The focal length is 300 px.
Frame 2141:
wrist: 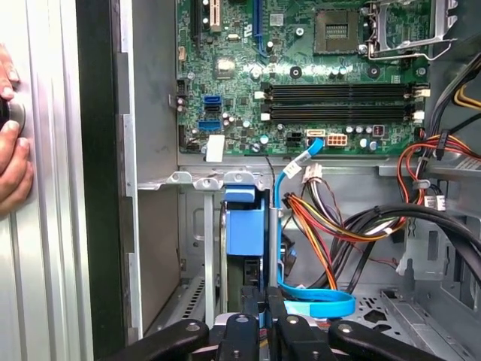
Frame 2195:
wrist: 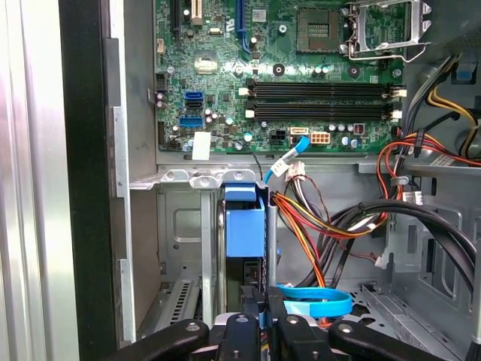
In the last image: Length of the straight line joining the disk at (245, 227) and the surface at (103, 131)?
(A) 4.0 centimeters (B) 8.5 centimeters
(B) 8.5 centimeters
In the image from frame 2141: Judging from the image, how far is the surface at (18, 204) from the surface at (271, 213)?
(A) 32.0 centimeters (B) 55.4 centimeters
(A) 32.0 centimeters
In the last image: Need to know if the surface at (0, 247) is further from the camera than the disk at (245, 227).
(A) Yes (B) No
(A) Yes
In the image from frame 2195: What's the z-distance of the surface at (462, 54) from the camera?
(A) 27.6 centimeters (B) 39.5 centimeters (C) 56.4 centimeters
(A) 27.6 centimeters
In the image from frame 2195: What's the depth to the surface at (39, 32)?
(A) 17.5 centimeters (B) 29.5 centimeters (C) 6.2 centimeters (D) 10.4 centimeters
(B) 29.5 centimeters
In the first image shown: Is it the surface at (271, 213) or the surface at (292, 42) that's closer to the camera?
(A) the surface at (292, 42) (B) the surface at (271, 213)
(B) the surface at (271, 213)
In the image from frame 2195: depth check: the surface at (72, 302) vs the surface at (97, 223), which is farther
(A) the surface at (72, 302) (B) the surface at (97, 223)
(A) the surface at (72, 302)
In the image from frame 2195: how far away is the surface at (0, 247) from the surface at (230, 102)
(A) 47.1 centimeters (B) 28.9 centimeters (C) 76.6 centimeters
(B) 28.9 centimeters
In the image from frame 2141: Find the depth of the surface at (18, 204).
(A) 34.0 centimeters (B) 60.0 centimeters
(A) 34.0 centimeters
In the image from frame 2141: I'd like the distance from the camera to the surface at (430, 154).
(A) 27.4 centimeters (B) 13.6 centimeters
(A) 27.4 centimeters
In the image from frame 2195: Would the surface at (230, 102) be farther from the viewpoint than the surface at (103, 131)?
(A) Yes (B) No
(A) Yes
